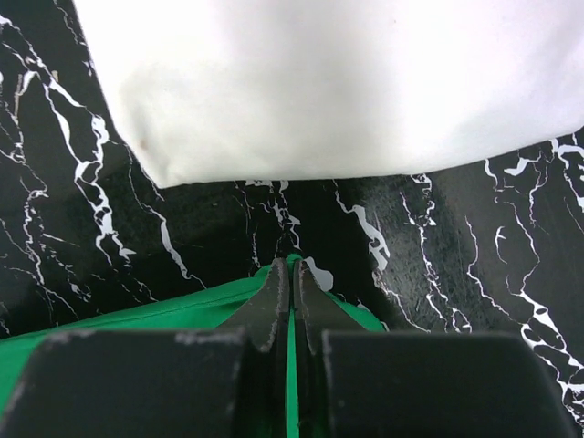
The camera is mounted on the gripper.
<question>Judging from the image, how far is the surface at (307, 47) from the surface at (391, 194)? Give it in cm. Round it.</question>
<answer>about 14 centimeters</answer>
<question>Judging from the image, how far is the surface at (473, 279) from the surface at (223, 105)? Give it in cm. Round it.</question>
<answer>about 21 centimeters</answer>
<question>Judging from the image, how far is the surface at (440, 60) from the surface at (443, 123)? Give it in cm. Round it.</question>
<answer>about 3 centimeters</answer>
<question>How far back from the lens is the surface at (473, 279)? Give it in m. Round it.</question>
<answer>about 0.26 meters</answer>
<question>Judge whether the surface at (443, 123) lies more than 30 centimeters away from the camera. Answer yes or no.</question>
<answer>no</answer>
